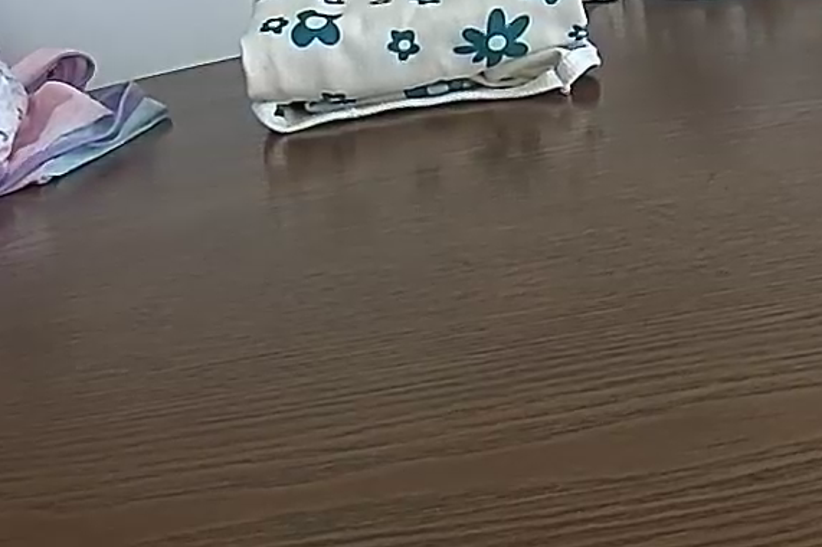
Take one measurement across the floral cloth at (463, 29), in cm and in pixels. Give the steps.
Actual size ≈ 16.2 cm
Edges: (243, 62), (583, 12)
Size in pixels = √((583 − 243)² + (62 − 12)²) = 344 px
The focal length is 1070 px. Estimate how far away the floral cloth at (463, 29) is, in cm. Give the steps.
Depth = focal length × actual size ÷ size in pixels = 1070 × 16.2 ÷ 344 = 50.4 cm
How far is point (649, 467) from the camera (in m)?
0.213
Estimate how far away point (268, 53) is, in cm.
49.0
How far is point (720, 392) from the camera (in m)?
0.230
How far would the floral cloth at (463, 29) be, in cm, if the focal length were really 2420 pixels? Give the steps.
Depth = focal length × actual size ÷ size in pixels = 2420 × 16.2 ÷ 344 = 114.0 cm
